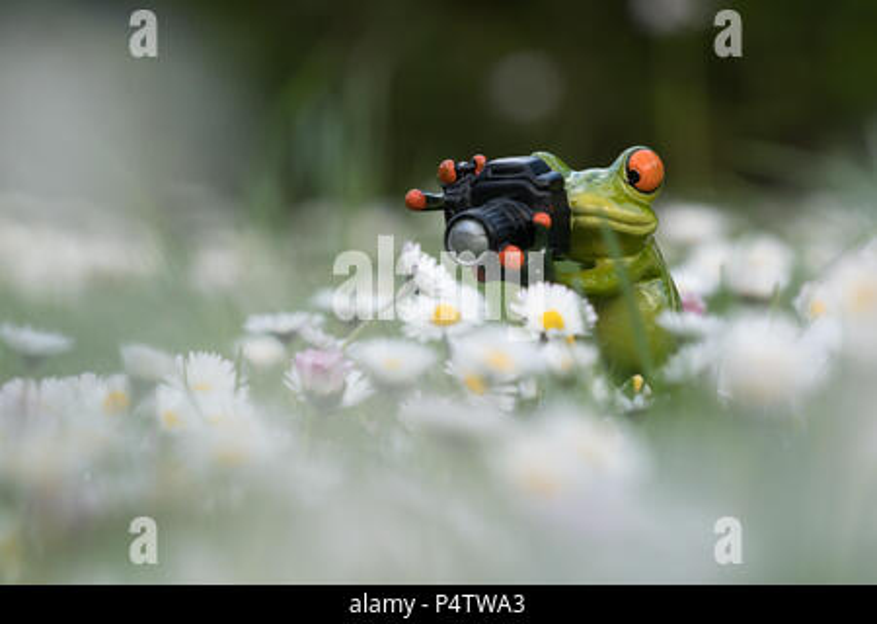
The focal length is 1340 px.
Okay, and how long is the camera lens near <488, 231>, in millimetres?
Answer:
About 24 millimetres.
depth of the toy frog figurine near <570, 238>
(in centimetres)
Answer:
About 38.2 centimetres.
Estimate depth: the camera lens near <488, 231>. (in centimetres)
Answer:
About 35.2 centimetres.
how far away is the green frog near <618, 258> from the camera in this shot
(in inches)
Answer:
About 13.8 inches.
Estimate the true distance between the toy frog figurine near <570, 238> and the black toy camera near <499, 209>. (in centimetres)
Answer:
About 3.1 centimetres.
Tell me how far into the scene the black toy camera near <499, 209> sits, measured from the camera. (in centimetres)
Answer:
About 36.1 centimetres.
